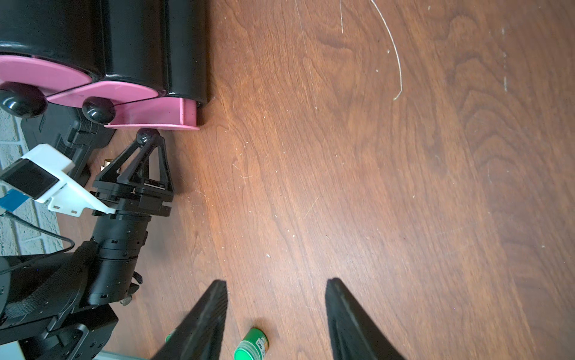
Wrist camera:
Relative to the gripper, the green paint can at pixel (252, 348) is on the left.
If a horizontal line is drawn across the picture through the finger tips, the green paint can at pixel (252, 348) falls below it.
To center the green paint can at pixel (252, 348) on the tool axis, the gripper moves 3.4cm to the left and 19.7cm down.
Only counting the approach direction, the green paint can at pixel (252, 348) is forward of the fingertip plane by 7.1cm.
